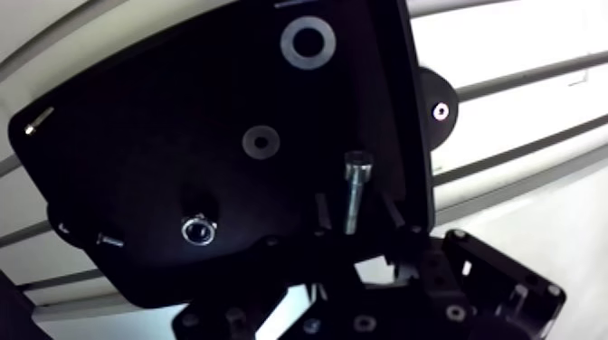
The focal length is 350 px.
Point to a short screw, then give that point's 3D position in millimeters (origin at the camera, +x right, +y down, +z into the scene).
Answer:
(109, 240), at (-107, 40, 184)

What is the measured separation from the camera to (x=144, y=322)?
22.9 cm

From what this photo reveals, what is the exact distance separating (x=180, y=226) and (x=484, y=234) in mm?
192

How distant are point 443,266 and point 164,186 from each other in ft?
0.45

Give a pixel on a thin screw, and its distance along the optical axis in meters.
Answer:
(42, 118), 0.140 meters

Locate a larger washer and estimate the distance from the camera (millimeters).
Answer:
(308, 42), 139 millimeters

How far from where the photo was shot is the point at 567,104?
0.17 meters

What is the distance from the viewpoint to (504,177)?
19.6 cm

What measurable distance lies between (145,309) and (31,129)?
147 millimetres

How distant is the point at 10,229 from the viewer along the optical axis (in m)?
0.19

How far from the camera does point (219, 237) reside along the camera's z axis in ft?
0.63

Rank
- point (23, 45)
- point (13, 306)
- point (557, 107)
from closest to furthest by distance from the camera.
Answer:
point (23, 45) < point (557, 107) < point (13, 306)

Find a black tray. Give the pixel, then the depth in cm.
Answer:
[163, 108], 15.0 cm

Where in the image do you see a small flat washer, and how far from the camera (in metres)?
(261, 140), 0.162 metres

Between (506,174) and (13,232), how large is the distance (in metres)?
0.35

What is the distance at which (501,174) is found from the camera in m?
0.19

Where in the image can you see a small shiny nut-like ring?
(198,230)

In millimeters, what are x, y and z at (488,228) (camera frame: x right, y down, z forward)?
(130, 36, 201)

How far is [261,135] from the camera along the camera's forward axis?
0.16 meters

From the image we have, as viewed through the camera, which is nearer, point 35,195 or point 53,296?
point 35,195

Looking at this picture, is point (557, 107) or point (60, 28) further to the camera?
point (557, 107)

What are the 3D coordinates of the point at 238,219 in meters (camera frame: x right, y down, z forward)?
(-0.028, 0.025, 0.185)

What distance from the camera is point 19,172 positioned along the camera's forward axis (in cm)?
16.7
